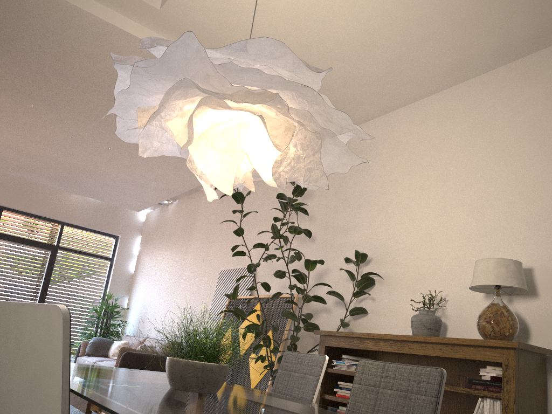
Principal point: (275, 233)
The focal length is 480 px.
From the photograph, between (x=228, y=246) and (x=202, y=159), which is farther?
(x=228, y=246)

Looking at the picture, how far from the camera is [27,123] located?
6.33 metres

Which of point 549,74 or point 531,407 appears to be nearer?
point 531,407

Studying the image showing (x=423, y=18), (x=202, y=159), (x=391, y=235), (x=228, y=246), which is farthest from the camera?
(x=228, y=246)

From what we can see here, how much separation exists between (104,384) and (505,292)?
296 centimetres

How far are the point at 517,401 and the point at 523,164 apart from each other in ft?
5.97

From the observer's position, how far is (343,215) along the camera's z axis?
17.3ft

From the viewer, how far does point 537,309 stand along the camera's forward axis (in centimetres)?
337

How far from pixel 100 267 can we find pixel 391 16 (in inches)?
317

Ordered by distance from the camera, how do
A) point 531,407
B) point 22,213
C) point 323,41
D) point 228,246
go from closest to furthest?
1. point 531,407
2. point 323,41
3. point 228,246
4. point 22,213

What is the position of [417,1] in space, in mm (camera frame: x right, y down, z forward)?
(1050, -1720, 3541)

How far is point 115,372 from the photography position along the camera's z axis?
2.14 m

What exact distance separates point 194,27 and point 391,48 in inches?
67.6

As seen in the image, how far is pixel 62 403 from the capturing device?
93 centimetres

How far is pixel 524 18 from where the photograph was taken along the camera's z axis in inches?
140

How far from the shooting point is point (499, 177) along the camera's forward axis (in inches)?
152

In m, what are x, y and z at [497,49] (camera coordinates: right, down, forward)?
(1.82, -1.51, 3.92)

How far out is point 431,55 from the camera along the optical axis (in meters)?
4.11

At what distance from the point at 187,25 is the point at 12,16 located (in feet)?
5.01

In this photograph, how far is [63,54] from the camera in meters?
4.63

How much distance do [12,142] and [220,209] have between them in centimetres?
323

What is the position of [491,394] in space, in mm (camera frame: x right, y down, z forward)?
(1396, 1045, 3086)

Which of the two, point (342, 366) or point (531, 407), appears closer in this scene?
point (531, 407)
